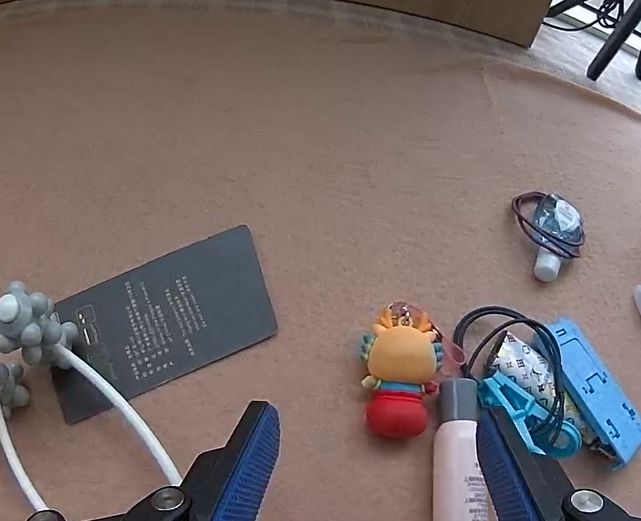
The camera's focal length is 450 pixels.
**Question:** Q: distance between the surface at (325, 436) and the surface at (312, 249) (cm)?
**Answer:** around 8.1 cm

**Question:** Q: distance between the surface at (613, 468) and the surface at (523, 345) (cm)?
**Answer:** around 8.2 cm

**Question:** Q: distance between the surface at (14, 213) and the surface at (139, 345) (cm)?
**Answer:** around 9.8 cm

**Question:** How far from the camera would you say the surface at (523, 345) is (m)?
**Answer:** around 0.181 m

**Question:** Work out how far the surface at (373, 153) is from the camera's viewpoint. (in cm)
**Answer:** around 23.7 cm

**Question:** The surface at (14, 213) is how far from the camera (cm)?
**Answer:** around 17.9 cm

